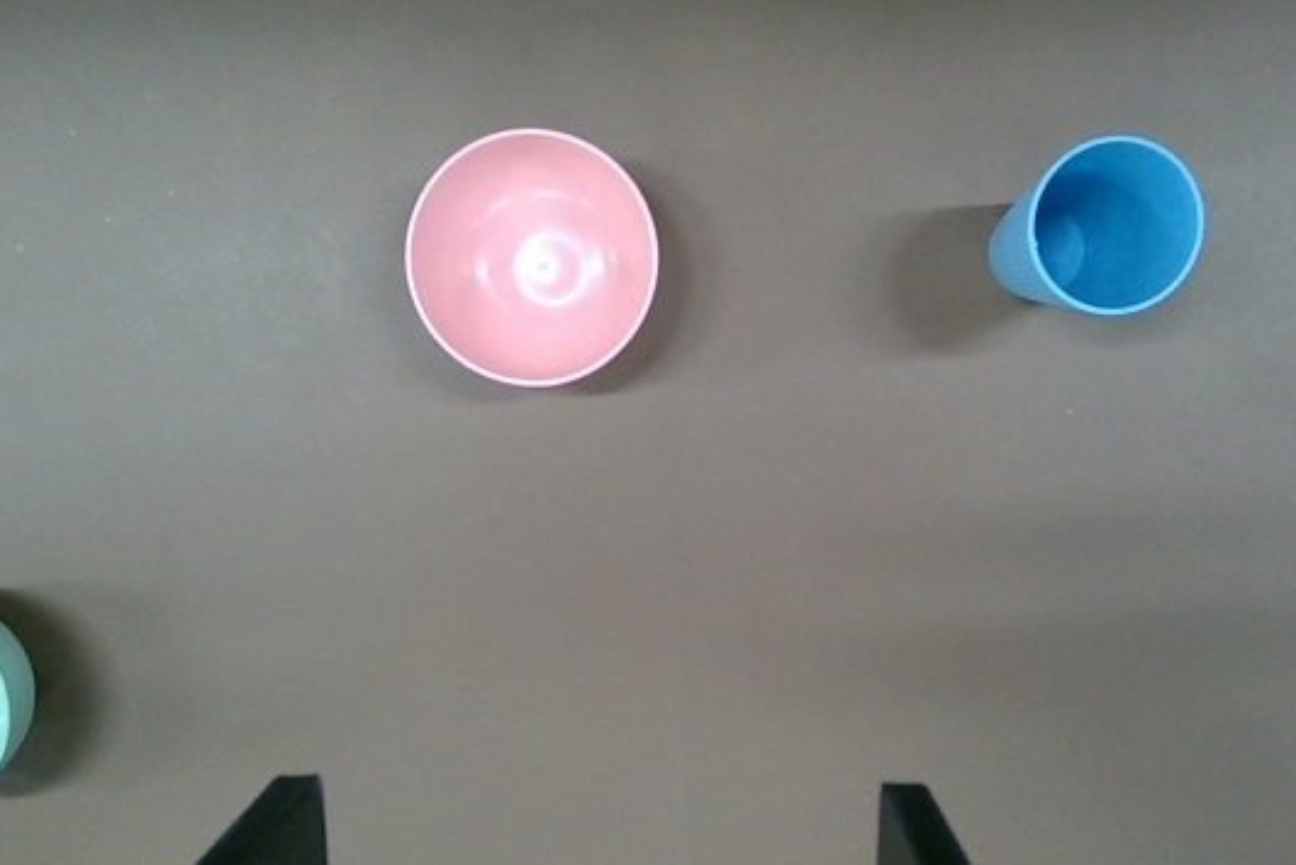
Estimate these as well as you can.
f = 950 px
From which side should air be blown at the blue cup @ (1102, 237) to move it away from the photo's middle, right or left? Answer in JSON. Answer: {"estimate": "left"}
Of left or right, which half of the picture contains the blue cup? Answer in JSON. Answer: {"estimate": "right"}
